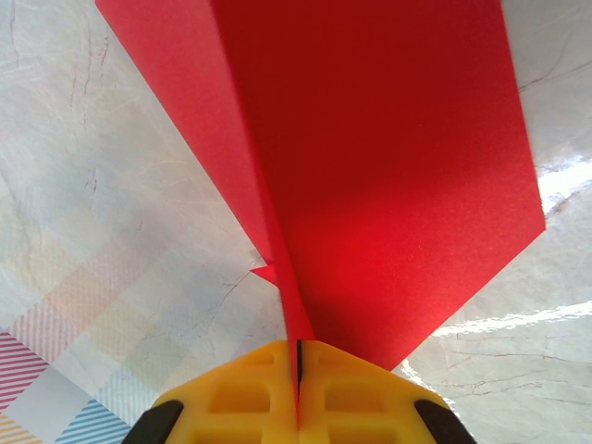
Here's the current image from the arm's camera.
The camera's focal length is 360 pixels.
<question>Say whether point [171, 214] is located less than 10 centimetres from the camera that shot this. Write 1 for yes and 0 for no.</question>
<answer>0</answer>
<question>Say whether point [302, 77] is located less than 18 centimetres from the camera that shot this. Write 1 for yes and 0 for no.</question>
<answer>1</answer>
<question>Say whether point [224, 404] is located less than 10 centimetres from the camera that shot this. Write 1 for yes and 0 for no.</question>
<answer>1</answer>
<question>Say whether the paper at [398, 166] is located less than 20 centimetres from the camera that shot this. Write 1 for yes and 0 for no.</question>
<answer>1</answer>
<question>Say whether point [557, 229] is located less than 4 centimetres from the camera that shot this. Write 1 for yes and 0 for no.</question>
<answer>0</answer>
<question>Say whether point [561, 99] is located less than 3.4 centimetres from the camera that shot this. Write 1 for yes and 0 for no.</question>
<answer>0</answer>
